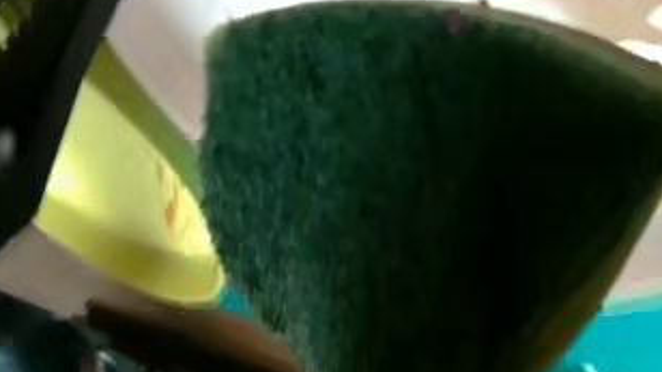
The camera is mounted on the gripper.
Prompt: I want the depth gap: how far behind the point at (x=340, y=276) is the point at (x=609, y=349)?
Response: In this image, the point at (x=609, y=349) is behind the point at (x=340, y=276) by roughly 14.3 cm.

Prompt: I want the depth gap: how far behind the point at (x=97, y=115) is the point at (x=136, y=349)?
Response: In this image, the point at (x=136, y=349) is behind the point at (x=97, y=115) by roughly 19.5 cm.

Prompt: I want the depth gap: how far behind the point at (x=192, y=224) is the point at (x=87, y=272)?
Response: In this image, the point at (x=87, y=272) is behind the point at (x=192, y=224) by roughly 15.7 cm.

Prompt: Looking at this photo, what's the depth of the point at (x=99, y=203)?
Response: Along the camera's viewing axis, the point at (x=99, y=203) is 36.8 cm out.

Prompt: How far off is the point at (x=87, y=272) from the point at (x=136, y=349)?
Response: As the crow flies, the point at (x=136, y=349) to the point at (x=87, y=272) is 6.4 cm.

